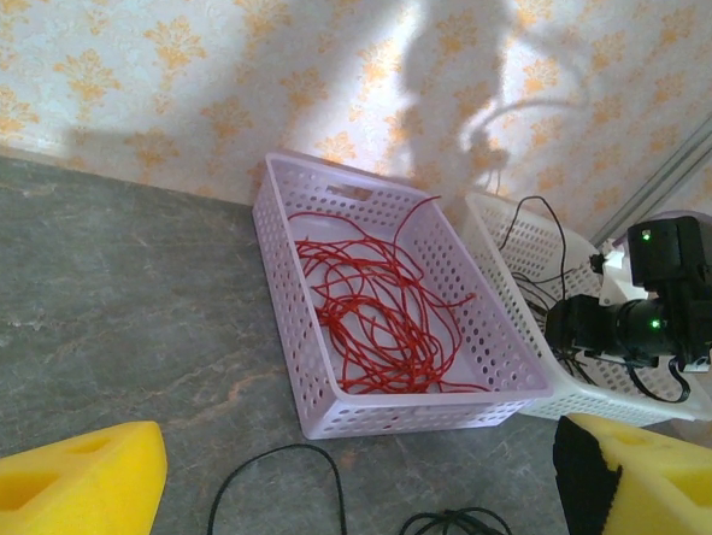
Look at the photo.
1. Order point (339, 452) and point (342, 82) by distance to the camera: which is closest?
point (339, 452)
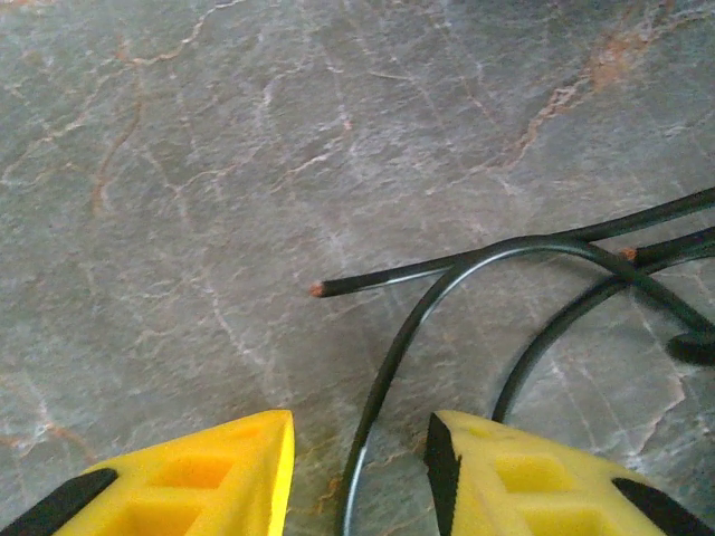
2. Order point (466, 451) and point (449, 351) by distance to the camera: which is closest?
point (466, 451)
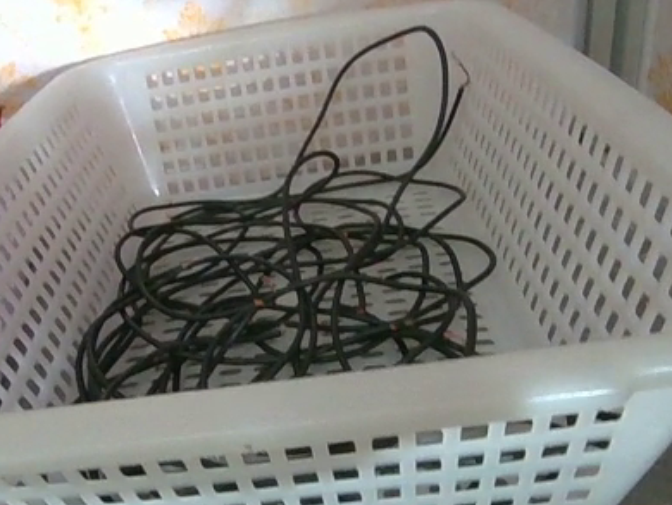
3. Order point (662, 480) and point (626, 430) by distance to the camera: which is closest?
point (626, 430)
